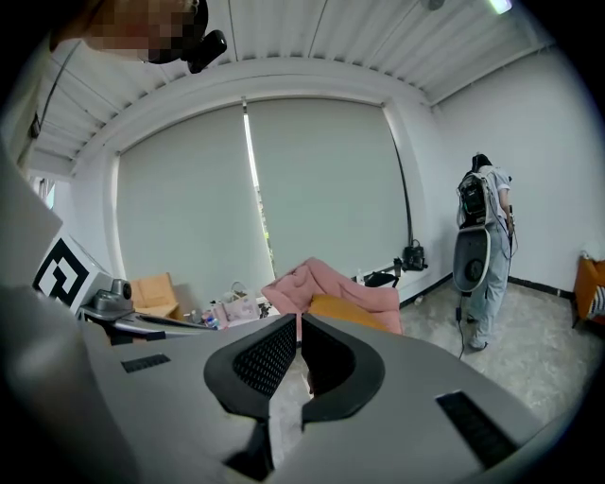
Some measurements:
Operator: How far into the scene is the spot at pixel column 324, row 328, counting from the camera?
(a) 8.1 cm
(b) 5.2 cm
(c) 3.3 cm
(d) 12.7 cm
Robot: (a) 8.1 cm
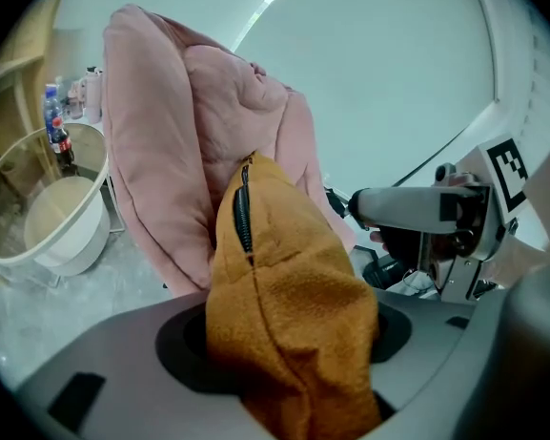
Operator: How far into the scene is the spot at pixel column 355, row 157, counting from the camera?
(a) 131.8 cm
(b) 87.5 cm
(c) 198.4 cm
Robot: (b) 87.5 cm
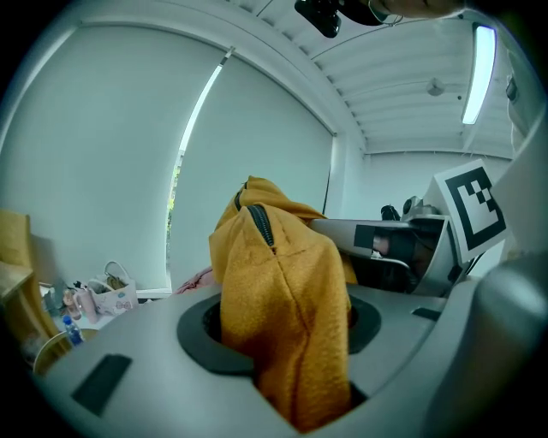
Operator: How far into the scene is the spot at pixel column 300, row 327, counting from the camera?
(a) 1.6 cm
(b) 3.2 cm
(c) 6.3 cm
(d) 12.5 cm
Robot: (c) 6.3 cm
